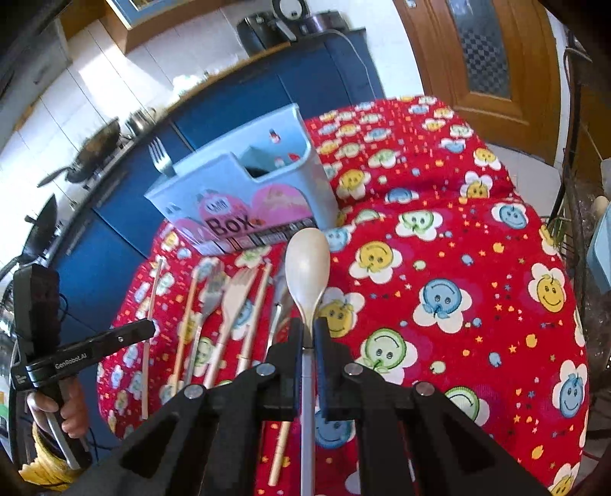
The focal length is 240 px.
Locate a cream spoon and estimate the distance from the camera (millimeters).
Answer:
(307,263), 136 millimeters

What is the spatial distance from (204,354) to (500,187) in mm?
340

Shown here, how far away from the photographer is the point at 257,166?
0.21 meters

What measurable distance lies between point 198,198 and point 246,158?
0.06 meters

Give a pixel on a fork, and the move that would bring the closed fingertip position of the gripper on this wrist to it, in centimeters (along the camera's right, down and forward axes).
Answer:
(160, 157), offset (-18.7, -17.5, 10.5)

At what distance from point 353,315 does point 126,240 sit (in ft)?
2.61

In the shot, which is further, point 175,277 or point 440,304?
point 175,277

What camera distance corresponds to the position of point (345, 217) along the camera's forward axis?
24.3 centimetres

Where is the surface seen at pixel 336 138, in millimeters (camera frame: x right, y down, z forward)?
(45, -193, 318)

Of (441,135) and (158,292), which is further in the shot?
(158,292)

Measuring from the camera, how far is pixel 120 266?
24.63 inches

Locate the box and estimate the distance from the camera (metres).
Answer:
[244, 191], 0.191 metres

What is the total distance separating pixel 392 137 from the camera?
0.864 ft

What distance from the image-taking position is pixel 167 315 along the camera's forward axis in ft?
0.81

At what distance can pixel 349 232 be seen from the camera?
0.20m

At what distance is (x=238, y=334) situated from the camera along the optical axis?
0.18m

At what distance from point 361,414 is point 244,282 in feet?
0.56

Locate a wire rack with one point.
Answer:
(573, 191)

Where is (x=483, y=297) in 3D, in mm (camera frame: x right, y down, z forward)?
(115, 21, 119)

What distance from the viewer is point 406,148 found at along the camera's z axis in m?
0.24

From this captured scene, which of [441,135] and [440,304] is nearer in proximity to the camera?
[440,304]
